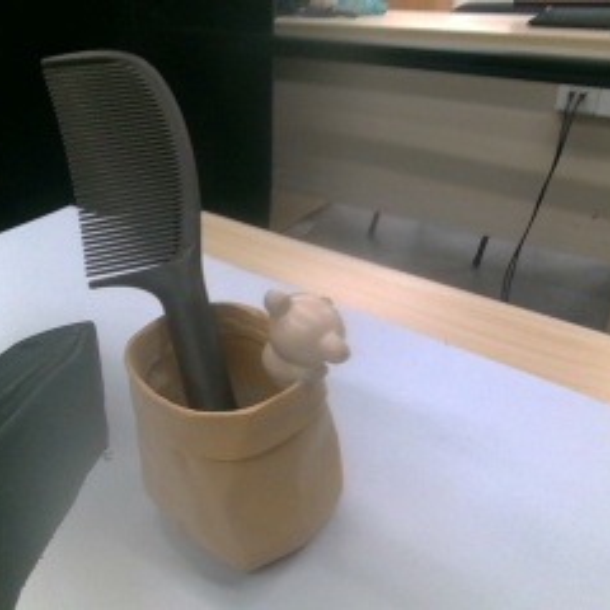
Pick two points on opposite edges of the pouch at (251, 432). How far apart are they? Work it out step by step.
True span: about 7.5 cm
Edge pixels: (141, 460), (328, 413)
Apparent span = sqrt((328 - 141)^2 + (460 - 413)^2) = 193 px
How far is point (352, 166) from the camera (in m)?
1.632
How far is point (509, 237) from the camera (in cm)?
145.0
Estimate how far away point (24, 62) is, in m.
0.777
